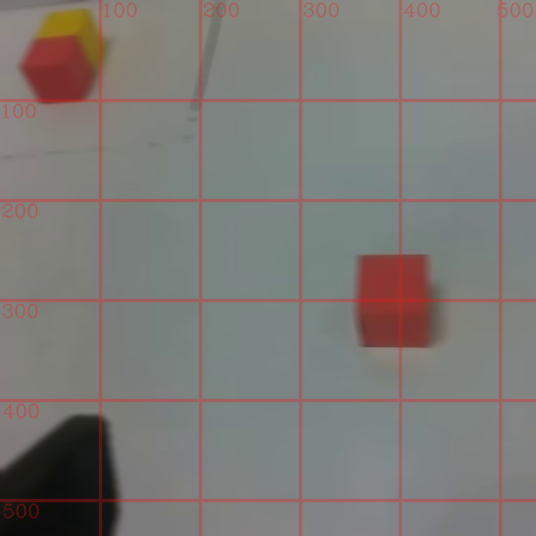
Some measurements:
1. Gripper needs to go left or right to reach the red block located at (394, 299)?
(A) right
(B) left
A
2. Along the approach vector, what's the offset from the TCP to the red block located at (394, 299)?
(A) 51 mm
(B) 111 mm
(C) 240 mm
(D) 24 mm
C
